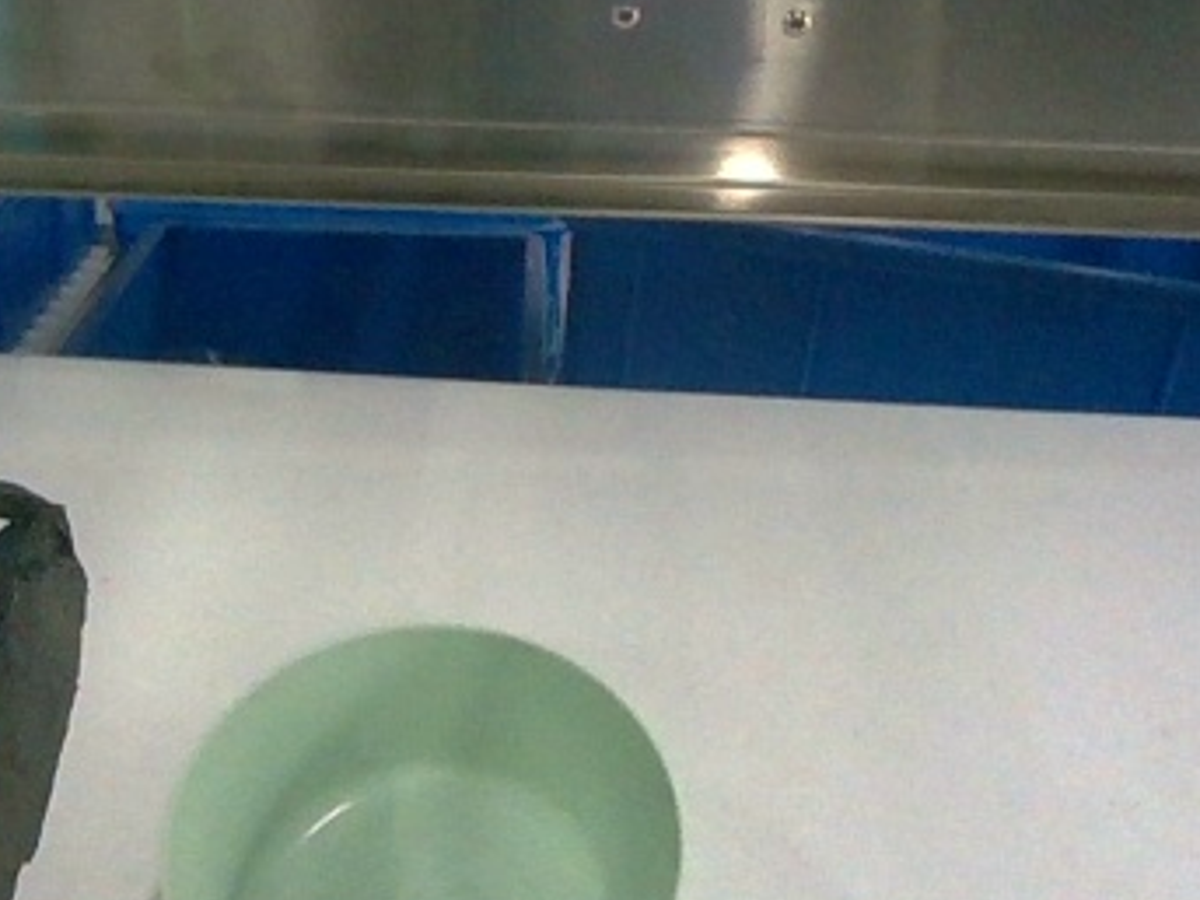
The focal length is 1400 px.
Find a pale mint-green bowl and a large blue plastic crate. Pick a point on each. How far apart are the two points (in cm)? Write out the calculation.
Pale mint-green bowl: pixel (425, 831), depth ≈ 37.9 cm
Large blue plastic crate: pixel (683, 306), depth ≈ 79.3 cm
Difference in the image plane ≈ 16.9 cm
Depth difference = 79.3 - 37.9 = 41.4 cm
Straight-line distance = √(difference in the image plane² + depth difference²) = √(16.9² + 41.4²) = 44.7 cm
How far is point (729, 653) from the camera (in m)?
0.442
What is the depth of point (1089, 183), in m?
0.510
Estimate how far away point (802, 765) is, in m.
0.402
